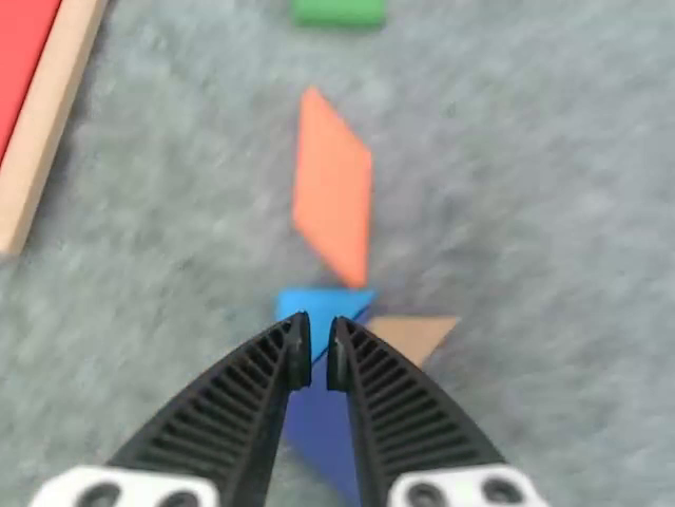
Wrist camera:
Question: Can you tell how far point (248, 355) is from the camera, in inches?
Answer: 4.3 in.

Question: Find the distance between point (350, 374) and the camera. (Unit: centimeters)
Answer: 10.9 cm.

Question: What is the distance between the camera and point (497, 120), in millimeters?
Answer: 203 mm.

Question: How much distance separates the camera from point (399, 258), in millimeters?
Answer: 182 mm.

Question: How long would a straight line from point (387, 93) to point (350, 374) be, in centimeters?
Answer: 12.6 cm.

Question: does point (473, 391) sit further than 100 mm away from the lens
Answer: Yes.

